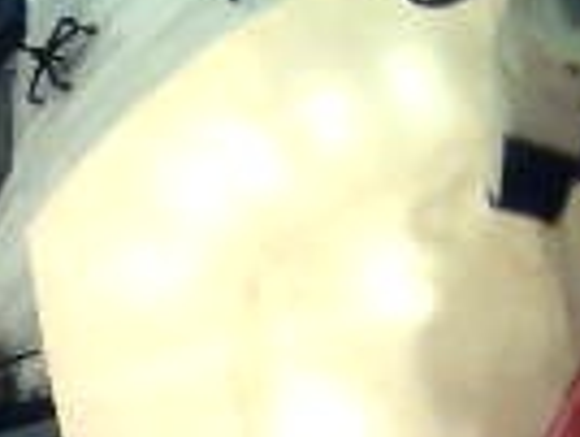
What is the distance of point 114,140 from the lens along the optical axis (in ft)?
0.833

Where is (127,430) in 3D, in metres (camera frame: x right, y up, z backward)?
(-0.116, -0.154, -0.184)

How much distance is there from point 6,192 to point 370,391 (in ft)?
9.498

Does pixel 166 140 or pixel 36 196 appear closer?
pixel 166 140

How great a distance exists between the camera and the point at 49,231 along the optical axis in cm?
27.7

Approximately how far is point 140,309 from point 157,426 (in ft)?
0.282

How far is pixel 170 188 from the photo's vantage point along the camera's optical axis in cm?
21.5

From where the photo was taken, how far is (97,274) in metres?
0.230

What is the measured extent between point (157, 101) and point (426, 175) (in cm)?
18.5

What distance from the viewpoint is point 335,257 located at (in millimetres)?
163

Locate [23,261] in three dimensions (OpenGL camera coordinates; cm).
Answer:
(-173.5, -13.8, -172.6)

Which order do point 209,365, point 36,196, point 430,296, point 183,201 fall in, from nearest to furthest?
point 430,296 < point 209,365 < point 183,201 < point 36,196

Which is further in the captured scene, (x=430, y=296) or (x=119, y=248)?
(x=119, y=248)

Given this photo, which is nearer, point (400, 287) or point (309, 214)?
point (400, 287)

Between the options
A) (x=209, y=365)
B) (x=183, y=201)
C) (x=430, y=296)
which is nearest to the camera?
(x=430, y=296)

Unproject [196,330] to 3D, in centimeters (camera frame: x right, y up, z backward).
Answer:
(-5.4, -6.5, -18.1)

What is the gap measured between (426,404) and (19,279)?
8.059 feet

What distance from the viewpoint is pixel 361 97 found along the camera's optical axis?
0.179 m

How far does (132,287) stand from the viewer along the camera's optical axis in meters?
0.211

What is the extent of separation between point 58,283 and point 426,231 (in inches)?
11.73

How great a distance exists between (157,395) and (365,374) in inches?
5.42

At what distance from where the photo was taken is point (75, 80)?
1804mm

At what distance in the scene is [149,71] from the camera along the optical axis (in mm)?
1494
